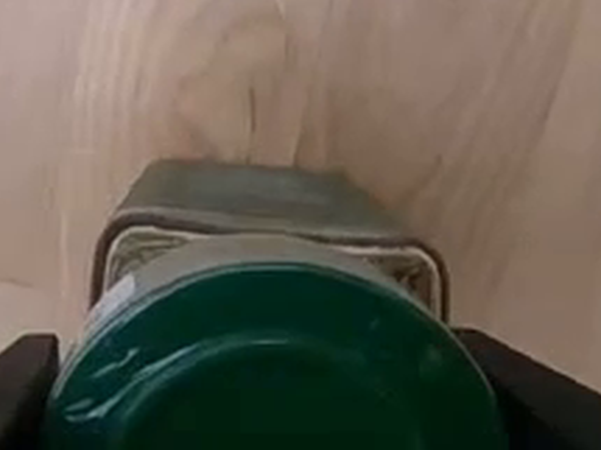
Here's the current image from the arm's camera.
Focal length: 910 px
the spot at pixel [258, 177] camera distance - 16.6 centimeters
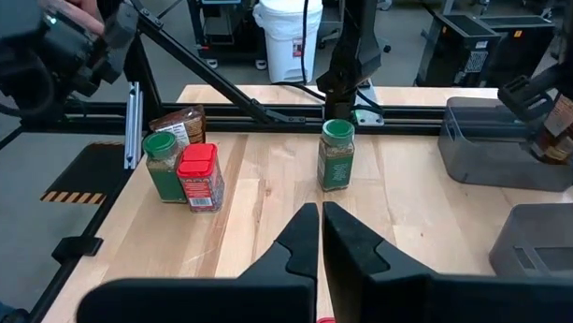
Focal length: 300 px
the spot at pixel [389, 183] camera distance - 48.8 centimeters
